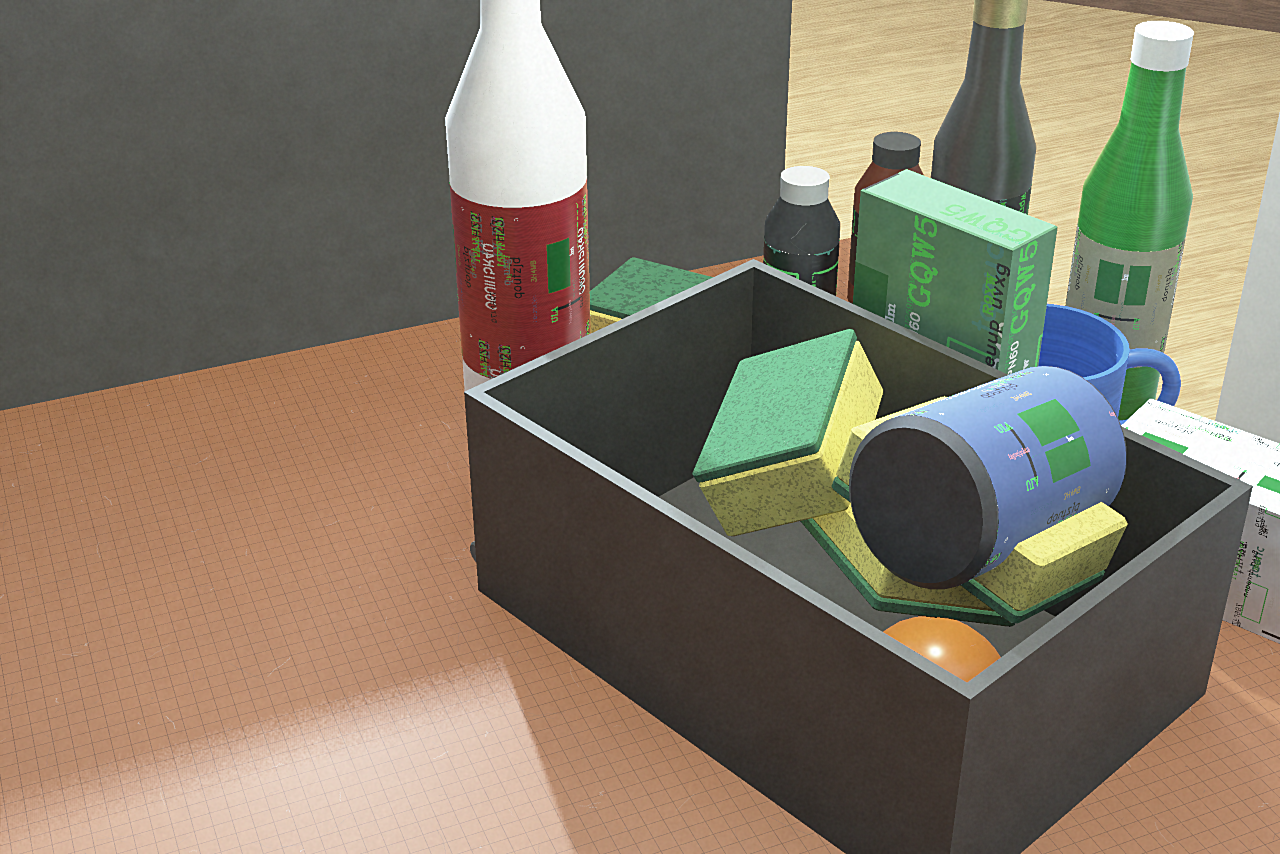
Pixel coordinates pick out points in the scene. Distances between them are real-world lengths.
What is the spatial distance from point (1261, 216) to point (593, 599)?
827 mm

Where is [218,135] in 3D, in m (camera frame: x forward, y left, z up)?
(1.248, 0.309, 0.214)

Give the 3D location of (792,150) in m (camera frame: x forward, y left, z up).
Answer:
(2.951, -0.264, 0.479)

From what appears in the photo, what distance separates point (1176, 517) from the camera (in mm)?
772

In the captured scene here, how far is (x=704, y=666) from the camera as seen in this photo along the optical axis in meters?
0.75

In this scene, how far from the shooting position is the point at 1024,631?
84.2cm

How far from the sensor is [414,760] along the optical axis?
2.534 ft

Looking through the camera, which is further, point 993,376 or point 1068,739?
point 993,376

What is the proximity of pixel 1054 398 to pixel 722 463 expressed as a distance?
152 mm

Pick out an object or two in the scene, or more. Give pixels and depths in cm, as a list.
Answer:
- sponge (786, 433): 77.5 cm

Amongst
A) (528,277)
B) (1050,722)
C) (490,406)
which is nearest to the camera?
(1050,722)

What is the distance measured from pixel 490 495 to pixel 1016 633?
26.8 centimetres

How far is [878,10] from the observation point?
355.7 centimetres

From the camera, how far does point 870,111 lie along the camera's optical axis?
10.159ft

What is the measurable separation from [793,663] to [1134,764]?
182mm

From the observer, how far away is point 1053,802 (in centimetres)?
72.6

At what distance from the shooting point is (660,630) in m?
0.76

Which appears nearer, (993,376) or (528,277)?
(993,376)
